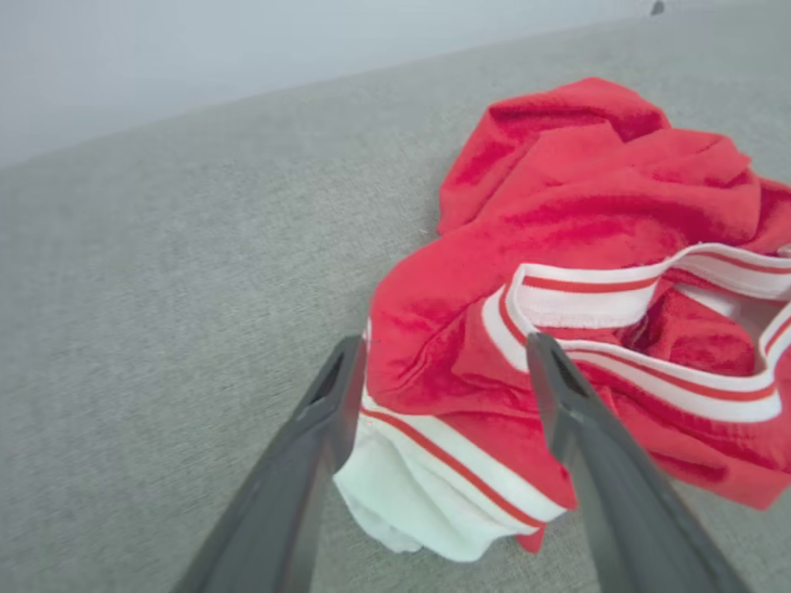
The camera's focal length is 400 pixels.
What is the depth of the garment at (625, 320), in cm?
16.4
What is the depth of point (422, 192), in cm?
24.8
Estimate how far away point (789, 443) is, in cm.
13.4
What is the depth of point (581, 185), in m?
0.16
